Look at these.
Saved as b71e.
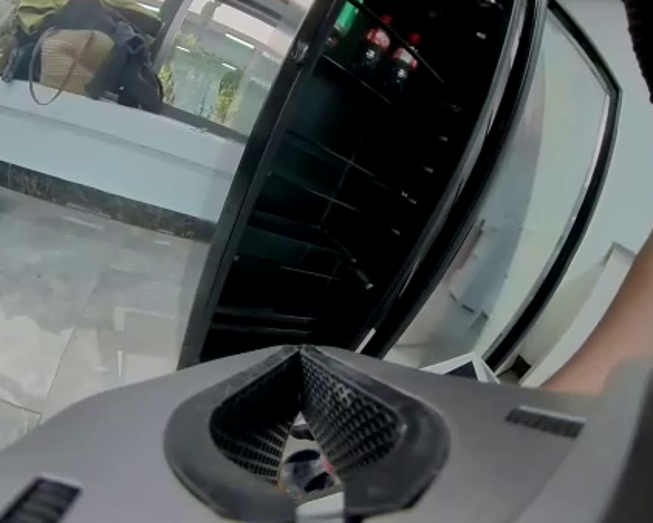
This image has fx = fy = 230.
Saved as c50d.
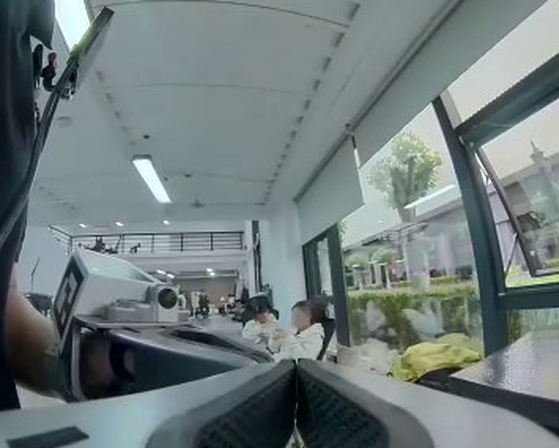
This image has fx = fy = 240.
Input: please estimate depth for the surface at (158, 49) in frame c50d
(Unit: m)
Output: 1.449 meters.
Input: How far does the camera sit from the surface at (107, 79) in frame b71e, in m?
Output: 0.409 meters.
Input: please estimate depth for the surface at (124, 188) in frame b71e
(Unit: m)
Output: 0.585 meters.
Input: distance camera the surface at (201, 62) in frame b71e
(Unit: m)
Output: 0.681 meters.
